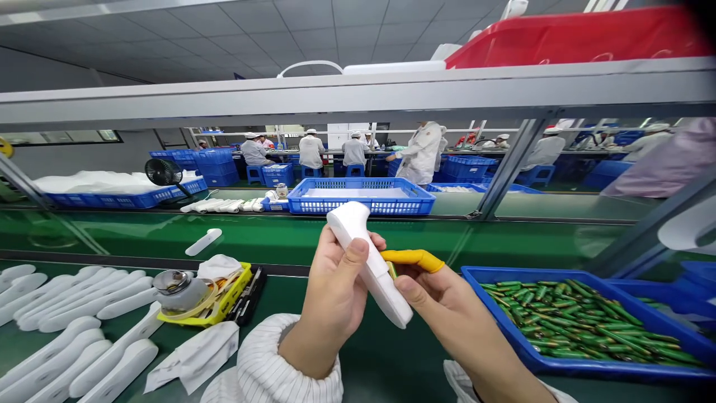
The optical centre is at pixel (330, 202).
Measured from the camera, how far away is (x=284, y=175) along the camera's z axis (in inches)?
137.68

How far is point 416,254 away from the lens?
0.169 meters

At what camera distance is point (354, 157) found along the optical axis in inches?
133.62

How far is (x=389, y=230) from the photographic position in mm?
798

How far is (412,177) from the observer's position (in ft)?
7.469

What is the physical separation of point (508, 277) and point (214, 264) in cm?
64.4

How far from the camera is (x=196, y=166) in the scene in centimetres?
377.1

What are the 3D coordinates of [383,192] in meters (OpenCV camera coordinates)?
(0.301, -0.073, 0.991)

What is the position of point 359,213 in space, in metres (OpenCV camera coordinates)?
(0.028, 0.015, 0.169)

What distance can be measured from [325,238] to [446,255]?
3.182ft

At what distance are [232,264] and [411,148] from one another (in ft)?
7.038

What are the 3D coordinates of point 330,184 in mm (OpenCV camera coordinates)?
(4, -140, 1085)

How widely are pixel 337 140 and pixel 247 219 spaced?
174.42 inches

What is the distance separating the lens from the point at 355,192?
3.257ft

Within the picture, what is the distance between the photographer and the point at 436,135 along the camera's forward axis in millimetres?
1918

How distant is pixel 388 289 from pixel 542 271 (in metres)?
0.470

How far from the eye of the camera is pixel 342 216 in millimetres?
162
